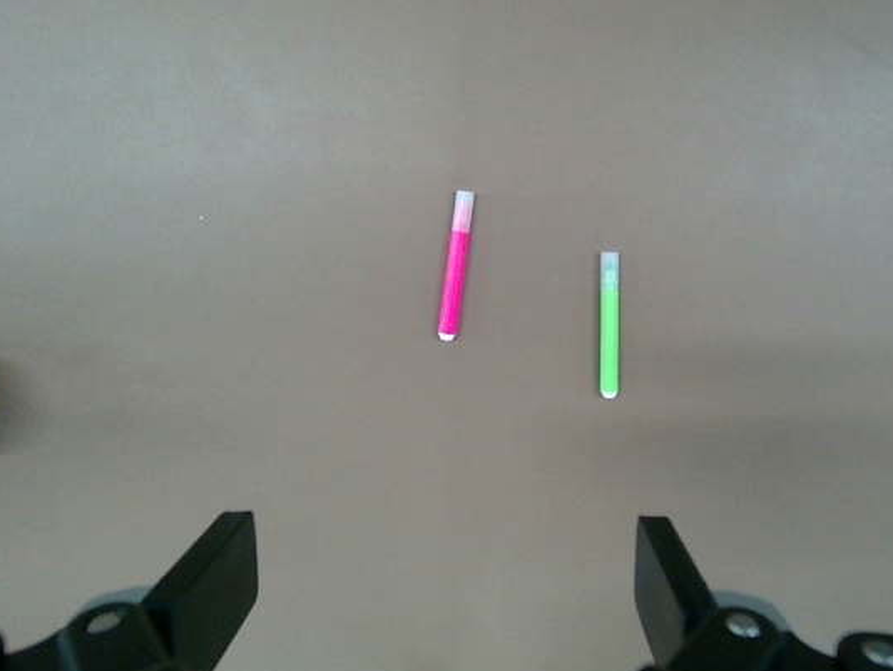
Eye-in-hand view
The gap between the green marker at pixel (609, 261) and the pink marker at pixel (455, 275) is 116 mm.
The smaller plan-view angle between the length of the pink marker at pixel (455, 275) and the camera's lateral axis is 82°.
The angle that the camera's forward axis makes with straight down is 12°.
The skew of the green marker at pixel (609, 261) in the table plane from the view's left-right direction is 88°.
